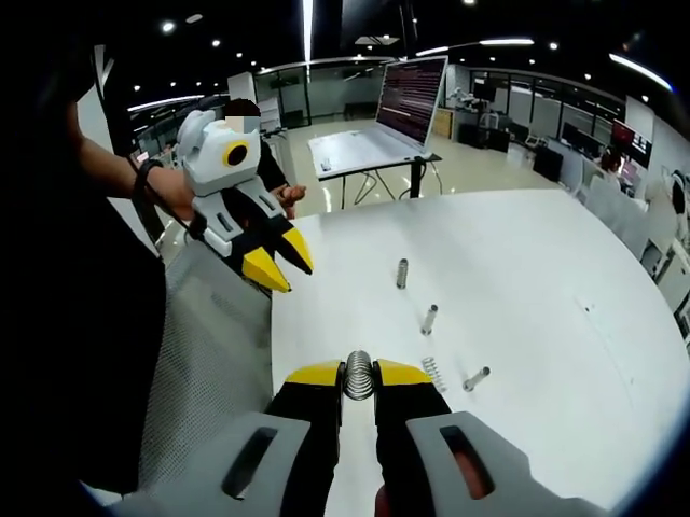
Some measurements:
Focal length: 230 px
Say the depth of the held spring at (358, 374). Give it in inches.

Roughly 4.2 inches.

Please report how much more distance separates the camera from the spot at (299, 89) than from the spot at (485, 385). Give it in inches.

Roughly 166.9 inches.

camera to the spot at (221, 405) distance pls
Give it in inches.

Roughly 7.7 inches.

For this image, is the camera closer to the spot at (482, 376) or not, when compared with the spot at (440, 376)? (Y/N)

Y.

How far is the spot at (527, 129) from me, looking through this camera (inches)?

Roughly 124.8 inches.

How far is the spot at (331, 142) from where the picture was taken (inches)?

Roughly 24.0 inches.

